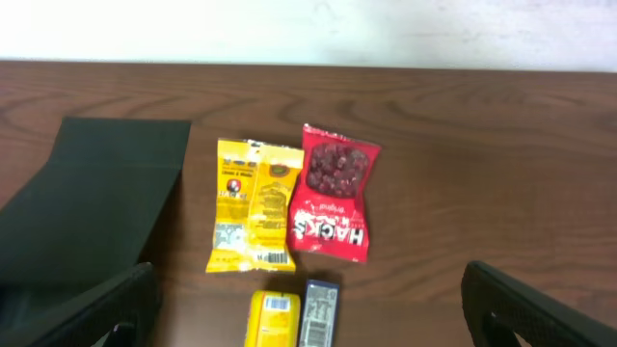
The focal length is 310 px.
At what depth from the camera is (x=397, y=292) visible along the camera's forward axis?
38.7 centimetres

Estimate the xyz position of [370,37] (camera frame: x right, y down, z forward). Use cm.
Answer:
(10.0, -20.6, 47.6)

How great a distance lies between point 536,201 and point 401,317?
0.248m

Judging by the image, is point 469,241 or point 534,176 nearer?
point 469,241

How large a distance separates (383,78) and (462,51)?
13.0 cm

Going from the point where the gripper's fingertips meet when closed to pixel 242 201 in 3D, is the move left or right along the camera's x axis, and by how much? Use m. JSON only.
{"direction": "left", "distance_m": 0.079}

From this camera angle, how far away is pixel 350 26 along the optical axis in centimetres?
46.1

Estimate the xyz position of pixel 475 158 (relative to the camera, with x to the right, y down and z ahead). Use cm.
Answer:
(24.6, -1.9, 45.0)

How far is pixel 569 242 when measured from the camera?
0.407 m

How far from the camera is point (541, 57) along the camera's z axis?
0.494 meters

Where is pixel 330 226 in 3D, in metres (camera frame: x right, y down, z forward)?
(0.031, 0.068, 0.394)

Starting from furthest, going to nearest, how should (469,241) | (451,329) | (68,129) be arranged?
(68,129) → (469,241) → (451,329)

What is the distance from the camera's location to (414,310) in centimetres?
37.9

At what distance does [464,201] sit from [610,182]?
0.697 feet

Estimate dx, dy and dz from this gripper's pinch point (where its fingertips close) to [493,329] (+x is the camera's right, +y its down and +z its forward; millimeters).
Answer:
(50, 7, -13)

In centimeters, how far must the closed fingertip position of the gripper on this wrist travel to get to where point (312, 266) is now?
31.7

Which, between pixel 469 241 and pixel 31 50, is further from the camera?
pixel 31 50

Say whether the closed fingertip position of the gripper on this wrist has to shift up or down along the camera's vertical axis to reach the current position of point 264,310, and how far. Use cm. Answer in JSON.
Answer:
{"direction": "down", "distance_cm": 11.2}

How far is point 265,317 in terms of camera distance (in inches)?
12.88

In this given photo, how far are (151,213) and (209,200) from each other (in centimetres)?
7.5

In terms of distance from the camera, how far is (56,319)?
61 mm

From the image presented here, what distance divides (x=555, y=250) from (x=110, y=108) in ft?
2.195

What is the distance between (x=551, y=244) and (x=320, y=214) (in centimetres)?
30.7

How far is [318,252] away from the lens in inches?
15.37

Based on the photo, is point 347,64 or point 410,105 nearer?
point 410,105

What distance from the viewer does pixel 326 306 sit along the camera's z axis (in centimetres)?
36.2

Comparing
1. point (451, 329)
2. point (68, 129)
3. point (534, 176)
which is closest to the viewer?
point (451, 329)
